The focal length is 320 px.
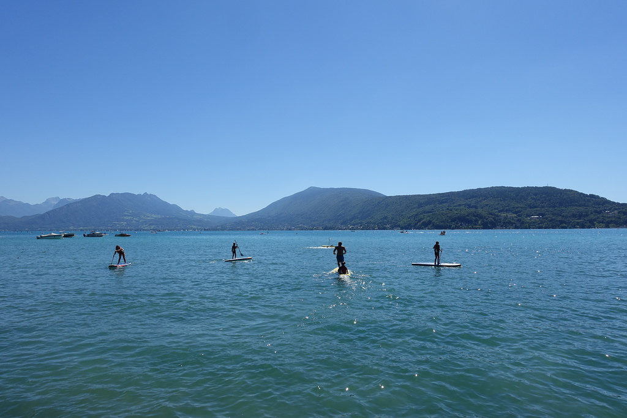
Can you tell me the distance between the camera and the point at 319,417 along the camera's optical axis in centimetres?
848

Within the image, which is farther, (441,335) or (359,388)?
(441,335)

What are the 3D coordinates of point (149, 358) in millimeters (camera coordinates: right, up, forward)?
(-6499, -5906, 12500)

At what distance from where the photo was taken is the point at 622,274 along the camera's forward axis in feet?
111

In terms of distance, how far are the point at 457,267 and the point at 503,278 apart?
8347 millimetres

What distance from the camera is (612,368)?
37.3 ft

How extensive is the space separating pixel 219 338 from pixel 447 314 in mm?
12735

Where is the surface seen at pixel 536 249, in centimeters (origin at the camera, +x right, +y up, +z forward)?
(5122, -927, 7256)

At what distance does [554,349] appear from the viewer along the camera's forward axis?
42.7 ft

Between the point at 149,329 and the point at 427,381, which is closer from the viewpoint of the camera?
the point at 427,381

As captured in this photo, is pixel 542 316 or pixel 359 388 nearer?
pixel 359 388

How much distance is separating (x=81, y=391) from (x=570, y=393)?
15210mm

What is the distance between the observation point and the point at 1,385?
1045cm

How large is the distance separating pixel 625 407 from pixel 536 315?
32.6 ft

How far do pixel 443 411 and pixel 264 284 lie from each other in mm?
22360

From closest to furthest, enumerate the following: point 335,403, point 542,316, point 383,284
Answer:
point 335,403 < point 542,316 < point 383,284

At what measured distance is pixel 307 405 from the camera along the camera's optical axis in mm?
9062

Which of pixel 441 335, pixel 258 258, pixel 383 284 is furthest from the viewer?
pixel 258 258

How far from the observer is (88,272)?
39812mm

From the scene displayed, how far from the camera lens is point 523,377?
10.7 meters

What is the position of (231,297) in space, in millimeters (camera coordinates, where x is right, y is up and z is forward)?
(-6132, -6660, 23719)

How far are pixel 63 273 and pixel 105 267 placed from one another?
6874 mm

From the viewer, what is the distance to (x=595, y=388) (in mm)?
9938
